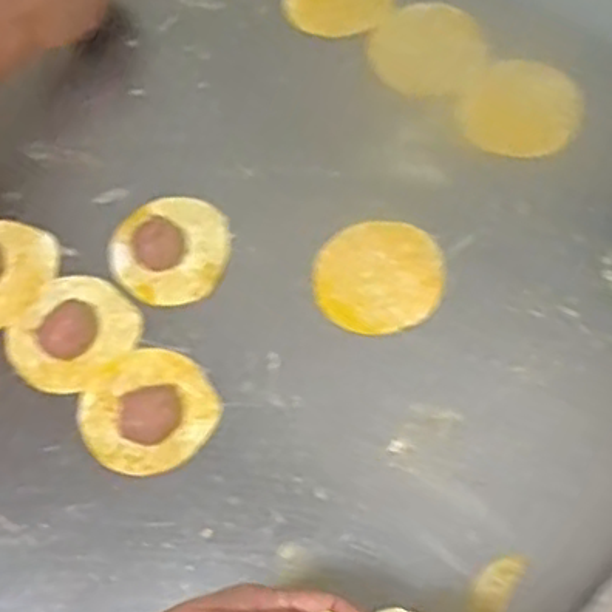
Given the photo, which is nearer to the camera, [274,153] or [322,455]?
[322,455]

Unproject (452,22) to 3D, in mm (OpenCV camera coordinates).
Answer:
(107, -205, 685)

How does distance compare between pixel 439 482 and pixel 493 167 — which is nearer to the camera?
pixel 439 482

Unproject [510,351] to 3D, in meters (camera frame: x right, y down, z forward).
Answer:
(0.129, 0.030, 0.566)

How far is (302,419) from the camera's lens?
1.800 feet

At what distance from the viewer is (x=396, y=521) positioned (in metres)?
0.52

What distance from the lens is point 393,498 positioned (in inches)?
20.58

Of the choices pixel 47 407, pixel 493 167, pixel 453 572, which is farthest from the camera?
pixel 493 167

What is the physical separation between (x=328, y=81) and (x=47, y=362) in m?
0.29

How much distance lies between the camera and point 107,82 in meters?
0.69

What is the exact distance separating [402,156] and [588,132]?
0.13 m

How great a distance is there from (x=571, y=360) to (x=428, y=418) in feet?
0.32

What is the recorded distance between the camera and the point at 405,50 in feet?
2.23

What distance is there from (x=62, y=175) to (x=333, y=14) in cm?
23.4

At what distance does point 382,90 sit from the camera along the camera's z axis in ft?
2.19

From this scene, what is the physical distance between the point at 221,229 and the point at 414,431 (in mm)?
193

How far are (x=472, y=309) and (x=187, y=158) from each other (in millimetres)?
232

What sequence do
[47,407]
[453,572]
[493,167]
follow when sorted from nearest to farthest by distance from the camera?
[453,572], [47,407], [493,167]

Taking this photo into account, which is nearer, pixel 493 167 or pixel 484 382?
pixel 484 382

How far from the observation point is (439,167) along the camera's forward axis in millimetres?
628

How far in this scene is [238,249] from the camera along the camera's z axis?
60.8cm

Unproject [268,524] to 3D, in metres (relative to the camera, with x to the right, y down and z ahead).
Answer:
(-0.022, 0.130, 0.516)

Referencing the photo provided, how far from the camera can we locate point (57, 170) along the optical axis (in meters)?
0.65
